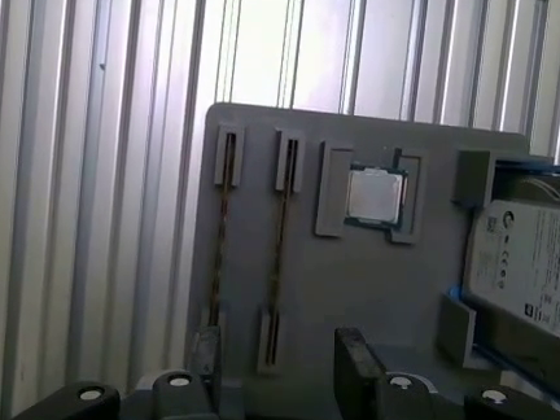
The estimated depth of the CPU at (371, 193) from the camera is 31.1 cm.
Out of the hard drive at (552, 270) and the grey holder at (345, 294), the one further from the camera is the grey holder.
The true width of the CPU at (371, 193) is 3.2 cm.
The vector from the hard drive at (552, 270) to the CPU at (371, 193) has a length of 10.5 cm.
